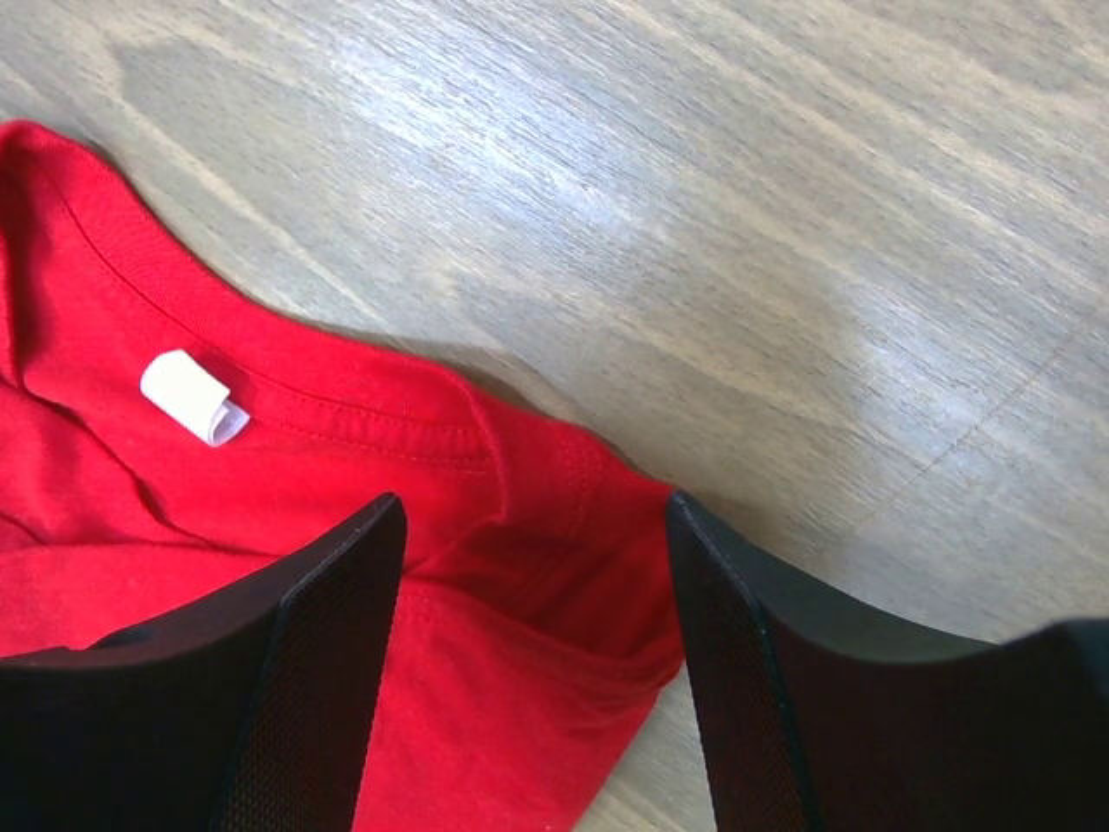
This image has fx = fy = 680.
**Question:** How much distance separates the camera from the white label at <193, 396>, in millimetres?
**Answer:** ~174 millimetres

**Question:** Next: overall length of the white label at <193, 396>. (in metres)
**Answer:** ~0.029 metres

